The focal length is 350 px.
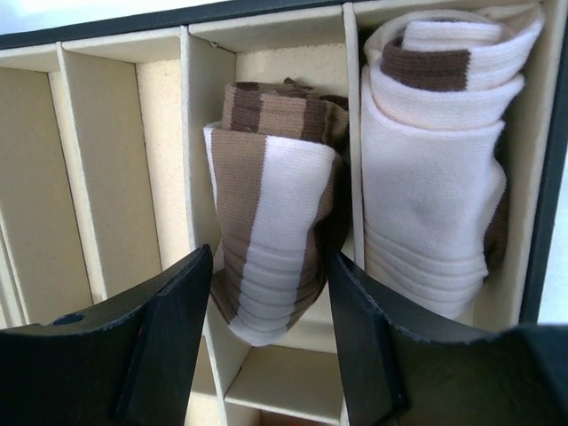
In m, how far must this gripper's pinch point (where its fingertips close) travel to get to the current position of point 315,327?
0.063

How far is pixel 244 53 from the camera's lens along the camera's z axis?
16.0 centimetres

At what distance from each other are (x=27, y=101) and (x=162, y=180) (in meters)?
0.081

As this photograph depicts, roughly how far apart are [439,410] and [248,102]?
0.322 ft

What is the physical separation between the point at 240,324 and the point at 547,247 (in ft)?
0.365

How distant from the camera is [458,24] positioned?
0.090 meters

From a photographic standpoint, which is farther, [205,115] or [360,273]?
[205,115]

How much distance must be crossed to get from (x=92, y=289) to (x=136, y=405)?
17.7 centimetres

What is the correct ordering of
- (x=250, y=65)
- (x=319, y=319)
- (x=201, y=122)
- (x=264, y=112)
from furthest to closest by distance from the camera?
(x=319, y=319) > (x=250, y=65) > (x=201, y=122) > (x=264, y=112)

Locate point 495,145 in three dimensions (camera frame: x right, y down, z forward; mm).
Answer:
(63, -20, 102)

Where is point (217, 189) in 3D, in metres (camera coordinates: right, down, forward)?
(-0.024, -0.010, 0.130)

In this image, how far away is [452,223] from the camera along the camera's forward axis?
10.7 centimetres

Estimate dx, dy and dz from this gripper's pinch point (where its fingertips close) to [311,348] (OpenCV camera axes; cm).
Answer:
(2.2, 5.6, 4.2)

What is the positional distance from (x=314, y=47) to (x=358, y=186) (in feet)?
0.241

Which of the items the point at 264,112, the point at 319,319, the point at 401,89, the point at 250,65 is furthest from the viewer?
the point at 319,319

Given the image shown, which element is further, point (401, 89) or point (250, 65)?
point (250, 65)

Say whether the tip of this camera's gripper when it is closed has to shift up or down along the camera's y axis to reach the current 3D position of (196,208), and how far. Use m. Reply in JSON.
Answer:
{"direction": "up", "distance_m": 0.021}

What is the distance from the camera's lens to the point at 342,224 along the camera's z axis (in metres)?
0.145

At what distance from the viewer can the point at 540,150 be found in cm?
10.5

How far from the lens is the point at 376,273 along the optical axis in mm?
131

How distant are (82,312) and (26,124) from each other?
0.152 m

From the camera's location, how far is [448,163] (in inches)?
3.82

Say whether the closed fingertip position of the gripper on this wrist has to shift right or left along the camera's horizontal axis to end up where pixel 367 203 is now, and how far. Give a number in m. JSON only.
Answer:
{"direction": "right", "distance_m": 0.034}

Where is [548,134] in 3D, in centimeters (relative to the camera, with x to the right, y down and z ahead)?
(8.0, -2.4, 10.4)

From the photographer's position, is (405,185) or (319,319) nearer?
(405,185)

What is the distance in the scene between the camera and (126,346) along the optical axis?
0.071 m

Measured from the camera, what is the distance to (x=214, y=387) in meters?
0.174
